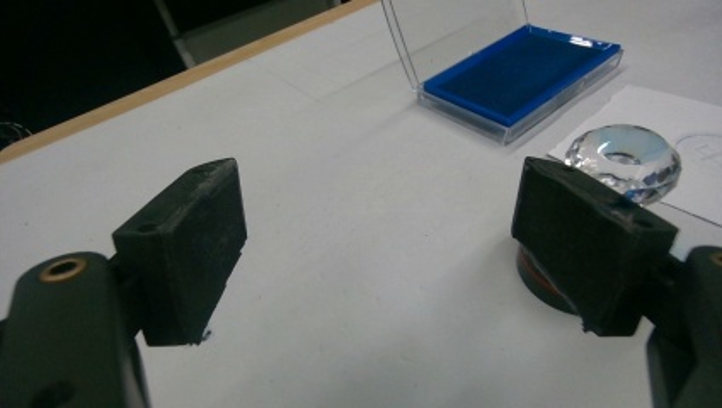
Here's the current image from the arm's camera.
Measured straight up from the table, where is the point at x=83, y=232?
0.0 cm
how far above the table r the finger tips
8.9 cm
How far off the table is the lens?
16.2 cm
